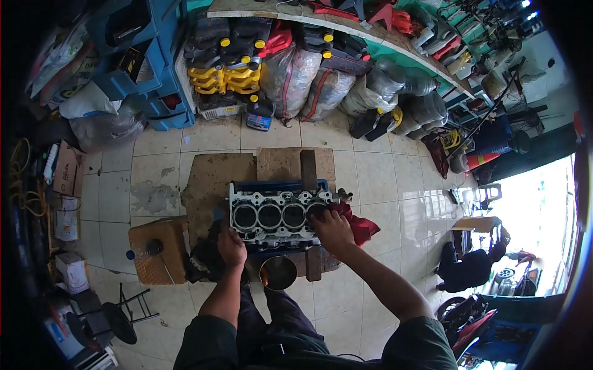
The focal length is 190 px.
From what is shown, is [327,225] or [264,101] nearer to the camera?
[327,225]

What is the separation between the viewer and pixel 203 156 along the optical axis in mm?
857

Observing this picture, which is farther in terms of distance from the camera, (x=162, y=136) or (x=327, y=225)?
(x=162, y=136)

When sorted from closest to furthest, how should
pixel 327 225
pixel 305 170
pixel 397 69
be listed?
1. pixel 327 225
2. pixel 305 170
3. pixel 397 69

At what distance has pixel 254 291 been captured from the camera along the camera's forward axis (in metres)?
1.19

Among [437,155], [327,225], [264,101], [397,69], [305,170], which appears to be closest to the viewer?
[327,225]

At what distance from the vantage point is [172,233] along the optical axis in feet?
2.16

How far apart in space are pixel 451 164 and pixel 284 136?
2468mm

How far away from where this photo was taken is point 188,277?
25.37 inches

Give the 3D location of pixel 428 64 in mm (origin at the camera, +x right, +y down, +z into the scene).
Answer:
(814, -755, 810)

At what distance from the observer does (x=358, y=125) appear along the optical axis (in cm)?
145.5

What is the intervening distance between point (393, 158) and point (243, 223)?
63.09 inches

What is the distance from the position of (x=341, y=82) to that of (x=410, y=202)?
4.438ft

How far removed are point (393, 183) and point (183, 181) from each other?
177.1 centimetres

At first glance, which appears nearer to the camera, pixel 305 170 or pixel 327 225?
pixel 327 225

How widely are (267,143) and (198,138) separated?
1.734 ft

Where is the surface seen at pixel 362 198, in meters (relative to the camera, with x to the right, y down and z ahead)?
(0.515, 0.113, 1.484)

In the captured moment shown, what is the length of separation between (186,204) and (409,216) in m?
1.89

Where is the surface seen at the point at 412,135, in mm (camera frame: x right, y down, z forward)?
(1277, -553, 1818)

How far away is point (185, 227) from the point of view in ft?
2.50

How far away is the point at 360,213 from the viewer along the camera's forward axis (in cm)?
146.0

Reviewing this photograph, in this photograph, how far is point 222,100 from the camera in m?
1.07

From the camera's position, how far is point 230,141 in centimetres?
127.6
